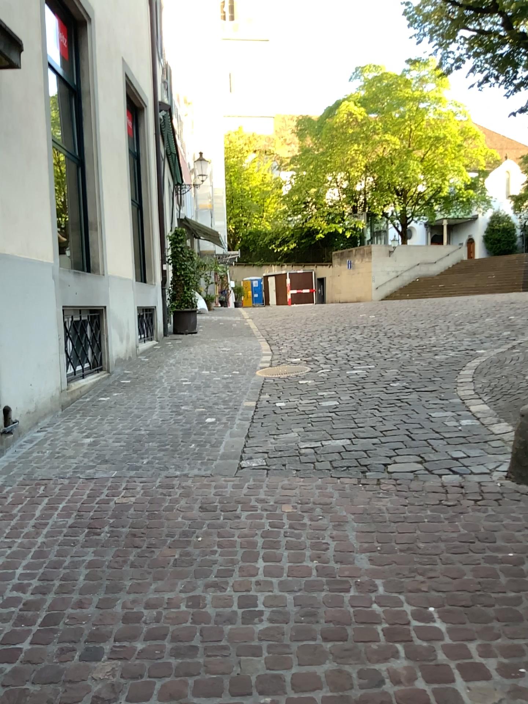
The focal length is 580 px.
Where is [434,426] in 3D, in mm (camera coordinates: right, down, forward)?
(1343, 641, 4559)

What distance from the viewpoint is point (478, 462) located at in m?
3.94

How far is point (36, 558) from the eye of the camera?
9.16ft

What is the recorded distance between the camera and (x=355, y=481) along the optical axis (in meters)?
3.63

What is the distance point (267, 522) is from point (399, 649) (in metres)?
1.15

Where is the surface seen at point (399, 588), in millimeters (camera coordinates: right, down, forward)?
(561, 1008, 2404)

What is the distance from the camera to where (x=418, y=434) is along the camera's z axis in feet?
14.5

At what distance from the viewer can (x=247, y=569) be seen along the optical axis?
2.61 metres

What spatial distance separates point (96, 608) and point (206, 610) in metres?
0.45

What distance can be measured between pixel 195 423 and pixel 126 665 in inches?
116

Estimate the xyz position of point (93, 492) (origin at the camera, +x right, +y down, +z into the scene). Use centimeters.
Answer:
(-103, 90, 356)

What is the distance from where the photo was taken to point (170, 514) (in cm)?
323

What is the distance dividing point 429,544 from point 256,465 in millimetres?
1543

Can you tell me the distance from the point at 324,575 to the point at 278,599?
0.89 ft

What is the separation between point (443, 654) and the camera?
2000mm

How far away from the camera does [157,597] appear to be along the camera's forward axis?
2422 mm

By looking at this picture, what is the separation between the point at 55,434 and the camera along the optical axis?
15.2ft
